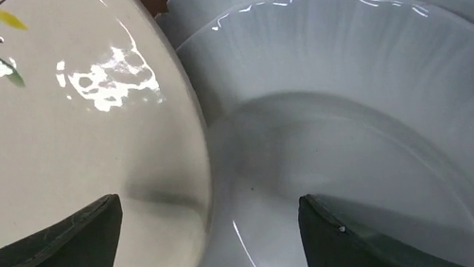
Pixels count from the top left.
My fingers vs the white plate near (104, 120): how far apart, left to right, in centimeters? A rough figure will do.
left by 4
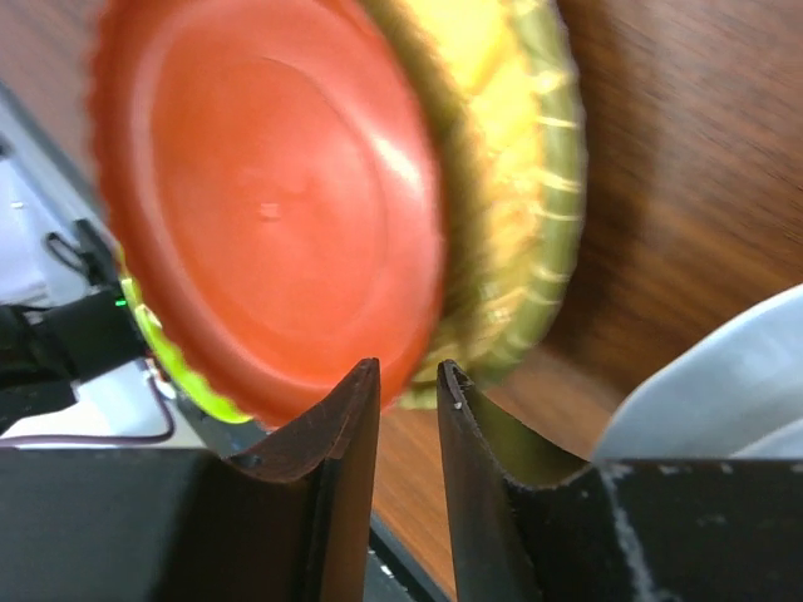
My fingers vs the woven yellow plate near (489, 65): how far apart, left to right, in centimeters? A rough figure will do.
right by 2
